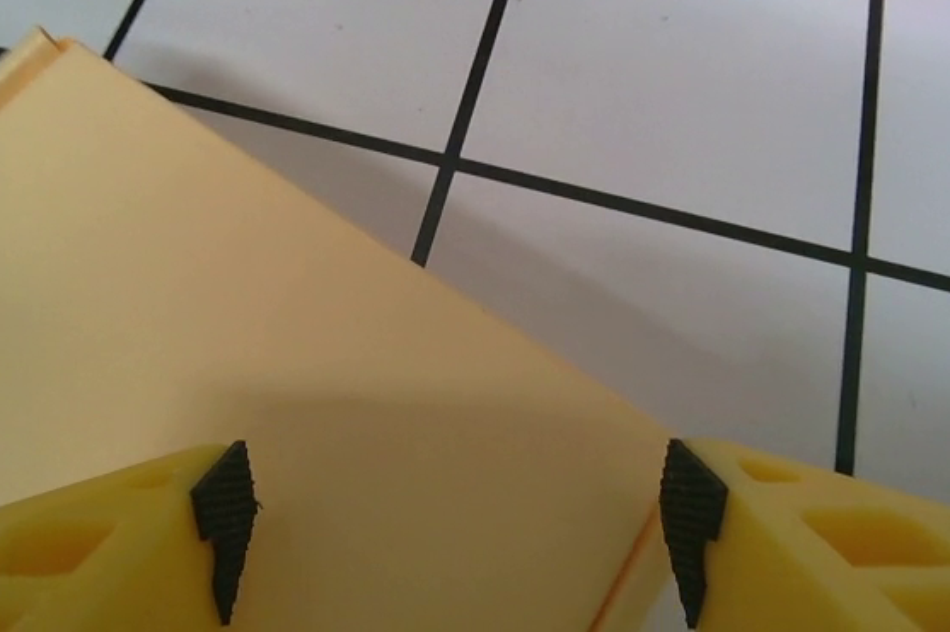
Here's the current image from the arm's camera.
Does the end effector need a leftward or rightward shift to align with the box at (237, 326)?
Confirmed: left.
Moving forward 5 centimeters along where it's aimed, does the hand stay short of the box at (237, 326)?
No
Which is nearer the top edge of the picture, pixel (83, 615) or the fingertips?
The fingertips are closer to the top edge than pixel (83, 615).
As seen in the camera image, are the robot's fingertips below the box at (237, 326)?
Yes.
